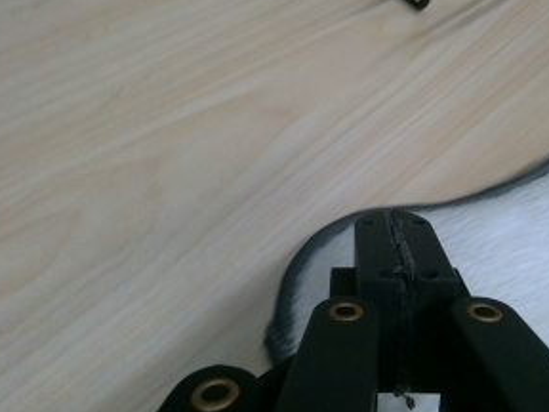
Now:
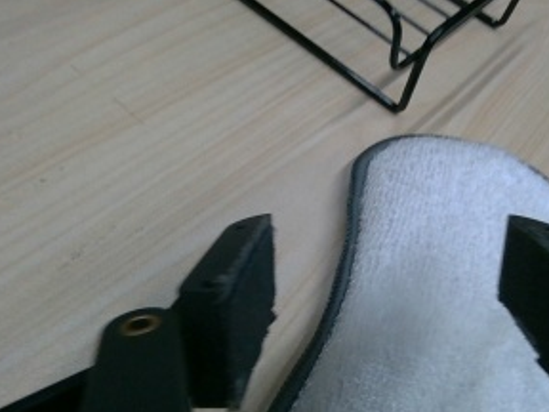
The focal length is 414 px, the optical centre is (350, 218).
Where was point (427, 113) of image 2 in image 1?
[450, 14]
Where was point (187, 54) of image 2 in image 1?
out of view
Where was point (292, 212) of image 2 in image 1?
[310, 83]
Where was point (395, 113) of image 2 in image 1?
[418, 10]
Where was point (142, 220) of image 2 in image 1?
[174, 74]
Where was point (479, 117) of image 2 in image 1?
[501, 23]
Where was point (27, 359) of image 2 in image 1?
[71, 168]
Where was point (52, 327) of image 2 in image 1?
[92, 147]
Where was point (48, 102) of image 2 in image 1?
out of view
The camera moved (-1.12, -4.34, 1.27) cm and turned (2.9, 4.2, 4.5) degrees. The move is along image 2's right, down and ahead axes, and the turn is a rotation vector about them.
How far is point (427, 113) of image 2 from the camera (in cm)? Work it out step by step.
Match in image 1: (450, 14)
Lens distortion: small
With the camera's turn undone = (450, 14) rotated by (-2.9, -4.2, -4.5) degrees = (402, 36)
Disparity in y = 36 - 113 = -77 px
Pixels from centre = 36 - 218 = -182 px
Depth = (focal length · move down - pixels from centre · move ahead) / disparity = (414 · (-4.34) - (-182) · 1.27) / (-77) = (-1796.76 - (-231.14)) / (-77) = -1565.62 / (-77) = 20.3 cm
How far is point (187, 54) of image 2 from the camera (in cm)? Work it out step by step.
Match in image 1: out of view, so can't triangulate
Depth ≈ 19.1 cm
